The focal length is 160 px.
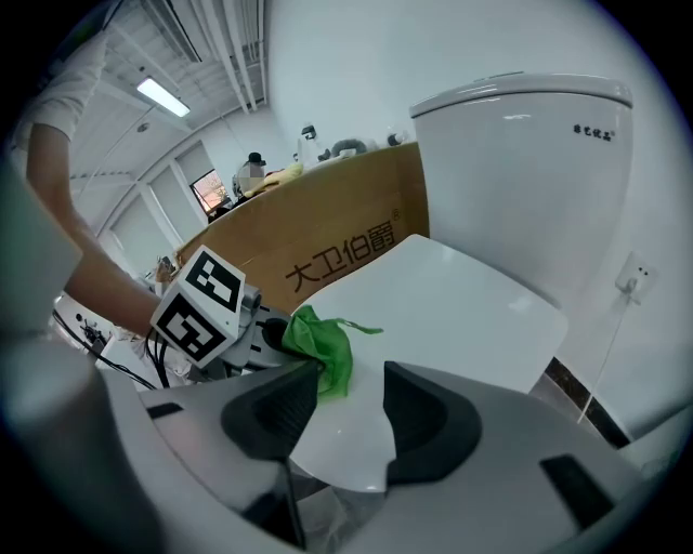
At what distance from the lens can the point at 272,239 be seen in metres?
0.37

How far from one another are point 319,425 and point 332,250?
1.275ft

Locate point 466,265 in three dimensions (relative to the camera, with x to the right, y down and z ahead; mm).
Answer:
(210, -26, 254)

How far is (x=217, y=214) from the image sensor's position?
34.3 centimetres

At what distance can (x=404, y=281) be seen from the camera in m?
0.30

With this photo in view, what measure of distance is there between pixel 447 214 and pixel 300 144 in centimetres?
134.1

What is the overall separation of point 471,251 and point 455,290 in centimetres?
12.9

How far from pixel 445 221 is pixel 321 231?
0.30m

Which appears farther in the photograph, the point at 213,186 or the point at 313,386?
the point at 213,186

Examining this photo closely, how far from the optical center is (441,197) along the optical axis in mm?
302

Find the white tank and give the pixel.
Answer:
[520, 173]

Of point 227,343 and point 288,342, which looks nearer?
point 227,343

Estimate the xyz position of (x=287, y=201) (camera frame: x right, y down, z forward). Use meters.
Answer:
(-0.137, -0.178, 0.338)

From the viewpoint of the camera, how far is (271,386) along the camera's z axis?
2.44 inches

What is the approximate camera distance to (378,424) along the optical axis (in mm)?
152

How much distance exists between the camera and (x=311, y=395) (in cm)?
9.4

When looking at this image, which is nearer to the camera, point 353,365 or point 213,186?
point 353,365

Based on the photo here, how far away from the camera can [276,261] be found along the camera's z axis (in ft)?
1.31
